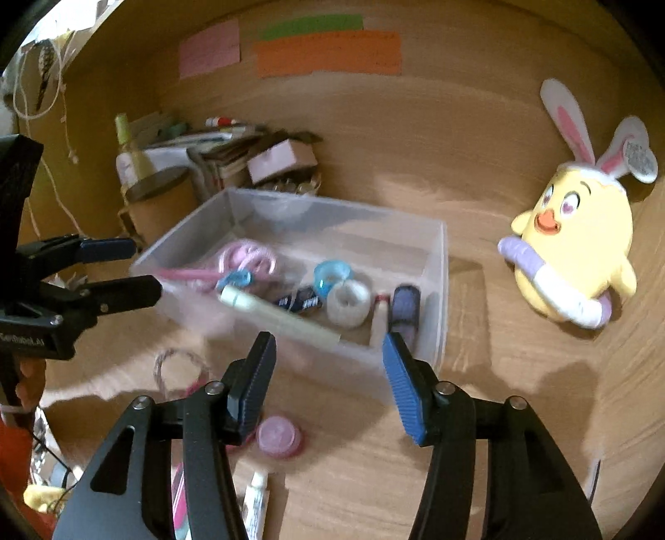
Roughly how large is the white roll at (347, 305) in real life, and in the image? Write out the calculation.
True size ≈ 4.4 cm
Edges: (340, 326), (356, 280)
Apparent size = √((356 - 340)² + (326 - 280)²) = 49 px
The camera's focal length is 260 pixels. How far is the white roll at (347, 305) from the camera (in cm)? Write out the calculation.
Depth = focal length · true size / apparent size = 260 · 4.4 / 49 = 23.3 cm
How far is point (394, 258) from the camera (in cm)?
27.4
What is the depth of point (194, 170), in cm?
27.3
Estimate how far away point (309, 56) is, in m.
0.250
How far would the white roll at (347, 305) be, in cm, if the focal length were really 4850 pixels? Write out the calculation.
Depth = focal length · true size / apparent size = 4850 · 4.4 / 49 = 435.5 cm
